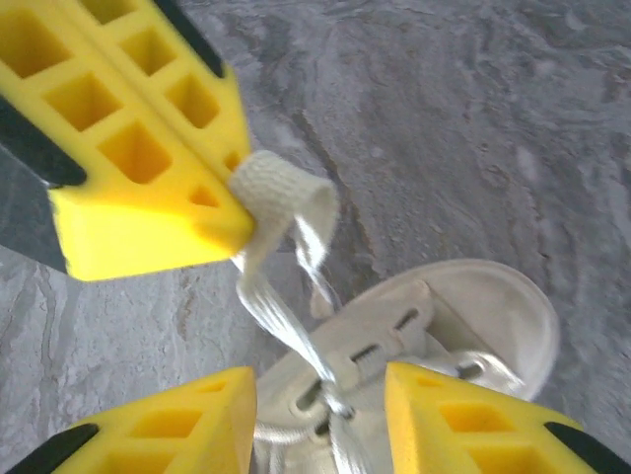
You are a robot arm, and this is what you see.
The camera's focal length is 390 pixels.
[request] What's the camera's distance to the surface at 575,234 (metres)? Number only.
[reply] 0.258
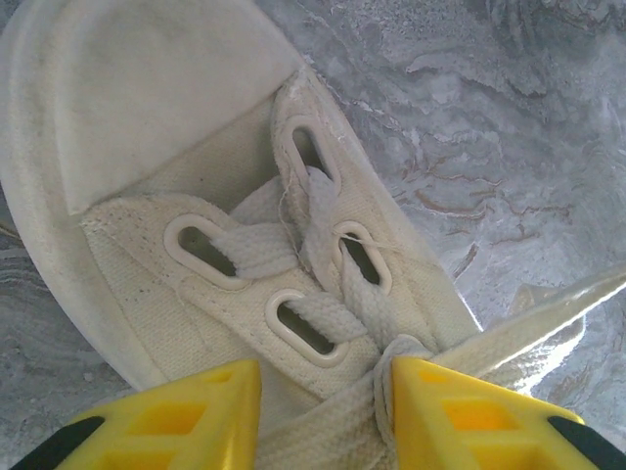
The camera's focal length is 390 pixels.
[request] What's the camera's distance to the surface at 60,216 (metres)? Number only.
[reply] 0.083
